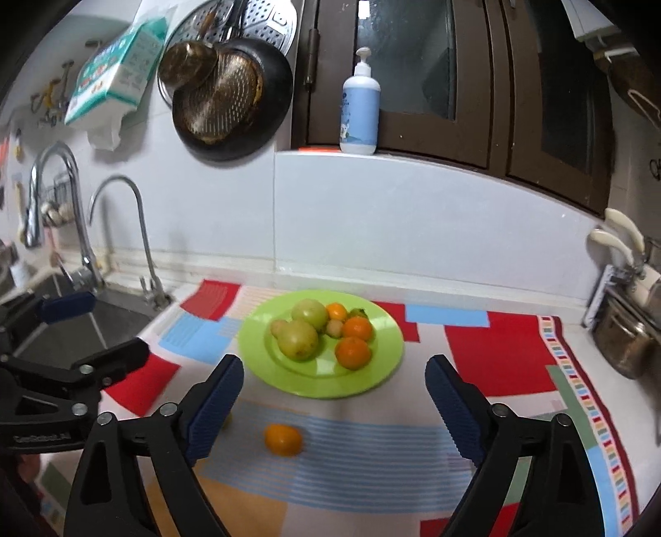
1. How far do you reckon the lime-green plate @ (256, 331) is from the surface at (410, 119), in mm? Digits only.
426
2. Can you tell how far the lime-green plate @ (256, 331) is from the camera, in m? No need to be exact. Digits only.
0.34
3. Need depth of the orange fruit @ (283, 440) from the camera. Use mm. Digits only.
188
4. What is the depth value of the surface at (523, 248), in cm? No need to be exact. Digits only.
37
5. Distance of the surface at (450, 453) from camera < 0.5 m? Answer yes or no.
Yes
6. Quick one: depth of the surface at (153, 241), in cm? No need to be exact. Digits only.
46
